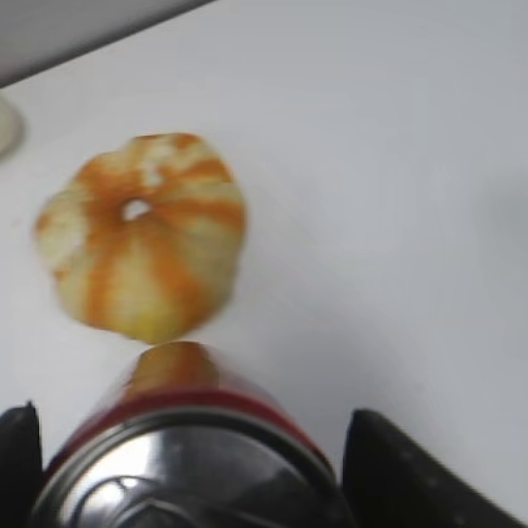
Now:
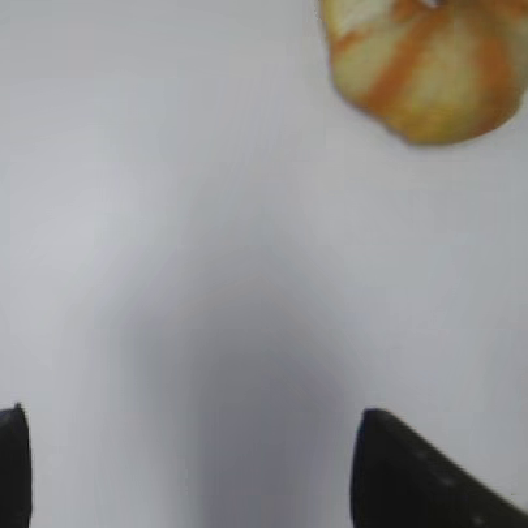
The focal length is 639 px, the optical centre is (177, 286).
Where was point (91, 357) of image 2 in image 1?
out of view
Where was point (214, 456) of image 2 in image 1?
out of view
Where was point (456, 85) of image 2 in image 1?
[147, 298]
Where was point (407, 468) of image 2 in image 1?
on the gripper
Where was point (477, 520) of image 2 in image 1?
on the gripper
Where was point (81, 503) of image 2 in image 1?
out of view
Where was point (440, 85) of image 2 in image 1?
[134, 301]
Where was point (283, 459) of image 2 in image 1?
out of view
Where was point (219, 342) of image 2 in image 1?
out of view
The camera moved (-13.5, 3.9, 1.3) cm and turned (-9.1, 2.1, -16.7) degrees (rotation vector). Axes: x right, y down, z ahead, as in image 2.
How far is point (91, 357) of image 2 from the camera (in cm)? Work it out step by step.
In image 1: out of view, so can't triangulate
Depth by eye: about 31.1 cm
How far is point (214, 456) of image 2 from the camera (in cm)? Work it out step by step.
In image 1: out of view, so can't triangulate
Depth by eye: about 31.4 cm
